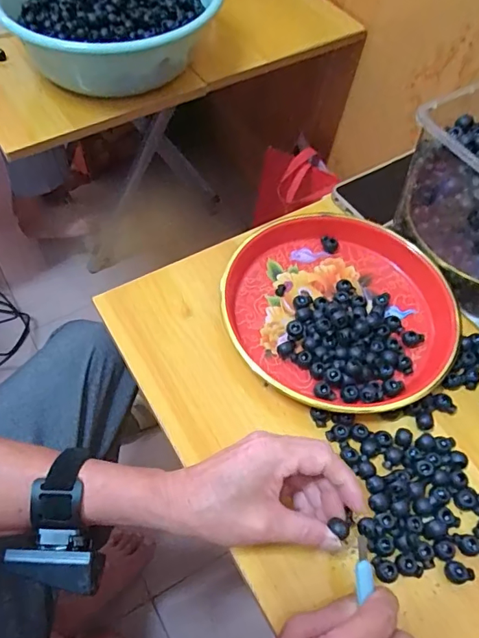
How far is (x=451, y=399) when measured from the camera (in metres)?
0.433

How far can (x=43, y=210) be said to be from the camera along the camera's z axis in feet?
3.180

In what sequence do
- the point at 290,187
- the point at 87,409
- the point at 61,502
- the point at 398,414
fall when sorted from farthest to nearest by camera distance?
the point at 290,187 > the point at 87,409 > the point at 398,414 > the point at 61,502

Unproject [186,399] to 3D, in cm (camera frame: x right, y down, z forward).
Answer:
(-5.2, 7.8, 41.6)

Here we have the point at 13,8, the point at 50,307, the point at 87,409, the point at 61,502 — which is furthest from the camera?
the point at 50,307

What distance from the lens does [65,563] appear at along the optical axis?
309 millimetres

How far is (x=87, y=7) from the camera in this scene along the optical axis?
0.567m

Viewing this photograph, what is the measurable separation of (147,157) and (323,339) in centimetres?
59.9

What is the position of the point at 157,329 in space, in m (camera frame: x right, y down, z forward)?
(-0.084, 0.014, 0.440)

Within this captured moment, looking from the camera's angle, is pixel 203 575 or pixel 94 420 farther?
pixel 203 575

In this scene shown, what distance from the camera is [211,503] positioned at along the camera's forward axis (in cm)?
31.3

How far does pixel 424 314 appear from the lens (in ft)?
1.586

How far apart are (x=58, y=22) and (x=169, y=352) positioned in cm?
43.4

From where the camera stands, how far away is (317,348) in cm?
43.9

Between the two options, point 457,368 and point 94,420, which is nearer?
point 457,368

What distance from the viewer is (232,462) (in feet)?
1.060

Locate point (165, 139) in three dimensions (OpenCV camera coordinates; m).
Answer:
(-0.159, -0.348, 0.940)

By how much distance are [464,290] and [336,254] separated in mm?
123

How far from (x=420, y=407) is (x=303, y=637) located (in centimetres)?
21.2

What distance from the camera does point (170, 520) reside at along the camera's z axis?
0.317 m

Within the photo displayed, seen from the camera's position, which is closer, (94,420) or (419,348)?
(419,348)

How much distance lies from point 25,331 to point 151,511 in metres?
0.707

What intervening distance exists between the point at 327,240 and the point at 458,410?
0.205m
